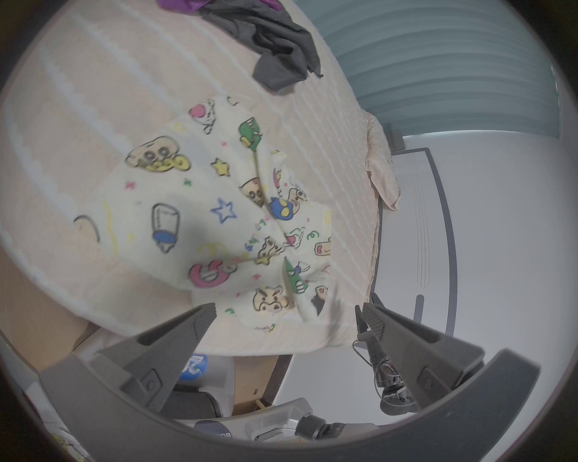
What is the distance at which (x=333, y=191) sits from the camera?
410 mm

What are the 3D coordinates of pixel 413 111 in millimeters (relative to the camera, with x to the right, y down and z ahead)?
(1139, -1101, 957)

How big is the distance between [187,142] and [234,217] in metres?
0.09

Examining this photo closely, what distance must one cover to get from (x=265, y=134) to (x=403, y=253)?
0.88 meters

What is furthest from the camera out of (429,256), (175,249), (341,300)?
(429,256)

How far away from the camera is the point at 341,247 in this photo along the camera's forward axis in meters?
0.45

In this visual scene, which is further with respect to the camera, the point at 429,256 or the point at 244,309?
the point at 429,256

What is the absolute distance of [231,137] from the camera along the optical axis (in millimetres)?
166

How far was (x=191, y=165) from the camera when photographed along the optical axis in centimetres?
11.7

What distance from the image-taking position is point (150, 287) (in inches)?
4.56

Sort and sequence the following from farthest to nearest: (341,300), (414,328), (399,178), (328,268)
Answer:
(399,178)
(341,300)
(328,268)
(414,328)

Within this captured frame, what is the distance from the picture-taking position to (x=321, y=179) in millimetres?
361

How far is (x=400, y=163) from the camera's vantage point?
1.02 m

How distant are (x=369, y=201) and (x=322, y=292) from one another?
70.4 cm

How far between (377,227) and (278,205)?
852 mm

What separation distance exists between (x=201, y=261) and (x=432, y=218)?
1.09 meters

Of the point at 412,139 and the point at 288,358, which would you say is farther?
the point at 412,139

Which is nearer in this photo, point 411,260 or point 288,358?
point 411,260

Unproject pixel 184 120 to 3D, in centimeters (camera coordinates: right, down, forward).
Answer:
(-10.8, -11.5, 12.2)

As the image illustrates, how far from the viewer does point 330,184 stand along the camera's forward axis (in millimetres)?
402

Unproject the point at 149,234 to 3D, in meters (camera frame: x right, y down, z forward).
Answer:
(-0.102, 0.002, 0.091)

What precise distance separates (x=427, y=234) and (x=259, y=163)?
95.9cm

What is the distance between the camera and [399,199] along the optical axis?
2.886 feet
